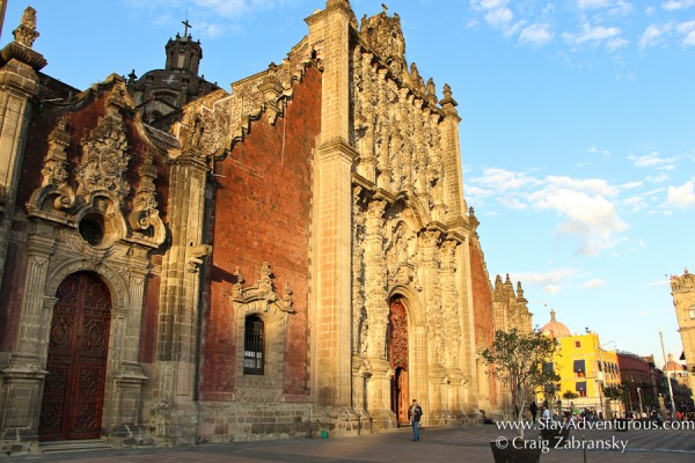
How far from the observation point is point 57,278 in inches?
546

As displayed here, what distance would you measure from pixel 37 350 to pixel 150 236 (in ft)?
14.0

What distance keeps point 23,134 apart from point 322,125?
12.7m

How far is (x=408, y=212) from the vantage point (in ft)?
94.9

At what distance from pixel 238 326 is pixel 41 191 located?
23.8ft

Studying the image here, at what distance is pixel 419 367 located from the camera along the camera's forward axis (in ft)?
90.6

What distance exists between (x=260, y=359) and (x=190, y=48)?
3638 centimetres

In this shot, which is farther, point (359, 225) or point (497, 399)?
point (497, 399)

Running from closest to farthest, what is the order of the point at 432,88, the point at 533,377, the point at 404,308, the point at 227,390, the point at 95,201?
the point at 95,201 → the point at 227,390 → the point at 533,377 → the point at 404,308 → the point at 432,88

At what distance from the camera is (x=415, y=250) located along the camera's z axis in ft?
96.3

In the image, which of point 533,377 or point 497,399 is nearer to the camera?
point 533,377

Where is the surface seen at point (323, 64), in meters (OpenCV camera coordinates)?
(-1.03, -7.27, 25.06)

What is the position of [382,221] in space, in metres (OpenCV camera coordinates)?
(1.59, -0.44, 26.02)

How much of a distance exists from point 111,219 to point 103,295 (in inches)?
79.9

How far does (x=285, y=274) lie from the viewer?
68.0 ft

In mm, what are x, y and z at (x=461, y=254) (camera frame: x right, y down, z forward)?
(6538, 1294, 33062)

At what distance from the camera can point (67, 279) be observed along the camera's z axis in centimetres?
1441

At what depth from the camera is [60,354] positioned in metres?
14.0

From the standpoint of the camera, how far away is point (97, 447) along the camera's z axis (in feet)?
46.0

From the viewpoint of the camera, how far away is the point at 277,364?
19.6m

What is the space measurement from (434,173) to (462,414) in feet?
42.9

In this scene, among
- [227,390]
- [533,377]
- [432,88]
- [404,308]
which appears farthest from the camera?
[432,88]

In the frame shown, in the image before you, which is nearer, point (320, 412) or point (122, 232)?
point (122, 232)
